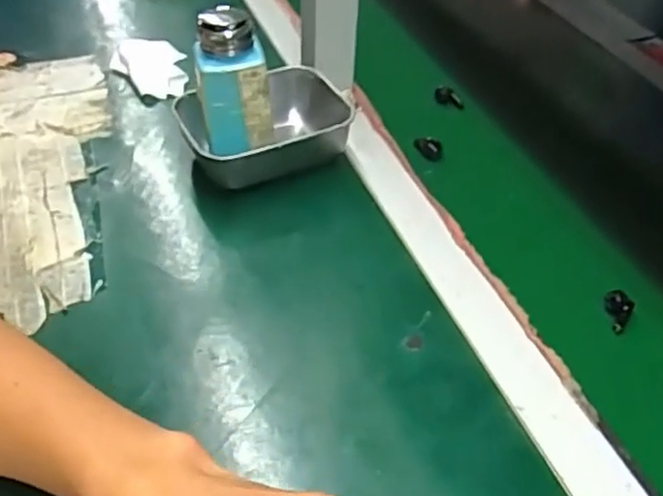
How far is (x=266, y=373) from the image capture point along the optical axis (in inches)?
16.83

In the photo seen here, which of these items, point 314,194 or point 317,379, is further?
point 314,194

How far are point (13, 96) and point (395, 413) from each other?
1.613 feet

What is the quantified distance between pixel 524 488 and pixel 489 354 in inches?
3.64

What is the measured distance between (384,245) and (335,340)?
9.6 cm

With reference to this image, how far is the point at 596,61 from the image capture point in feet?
5.639

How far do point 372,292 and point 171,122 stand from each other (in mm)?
275

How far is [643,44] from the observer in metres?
0.760

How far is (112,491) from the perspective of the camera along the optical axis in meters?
0.281

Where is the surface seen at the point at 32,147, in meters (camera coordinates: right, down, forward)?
(-0.262, -0.088, 0.585)

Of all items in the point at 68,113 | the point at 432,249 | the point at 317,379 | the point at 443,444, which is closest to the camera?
the point at 443,444

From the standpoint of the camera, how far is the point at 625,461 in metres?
0.382

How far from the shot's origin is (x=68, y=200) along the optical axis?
0.532 meters

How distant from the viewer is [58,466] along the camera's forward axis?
11.70 inches

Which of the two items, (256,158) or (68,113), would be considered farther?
(68,113)

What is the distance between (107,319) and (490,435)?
259mm

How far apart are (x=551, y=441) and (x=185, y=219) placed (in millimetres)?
315

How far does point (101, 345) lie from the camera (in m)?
0.435

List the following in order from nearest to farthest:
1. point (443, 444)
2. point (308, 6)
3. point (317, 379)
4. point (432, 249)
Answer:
point (443, 444) < point (317, 379) < point (432, 249) < point (308, 6)

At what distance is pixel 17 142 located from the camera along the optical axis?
59.0 centimetres

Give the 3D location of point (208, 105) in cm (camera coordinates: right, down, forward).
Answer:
(-9.3, -10.9, 50.8)

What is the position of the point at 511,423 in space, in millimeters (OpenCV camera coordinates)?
(107, 105, 398)
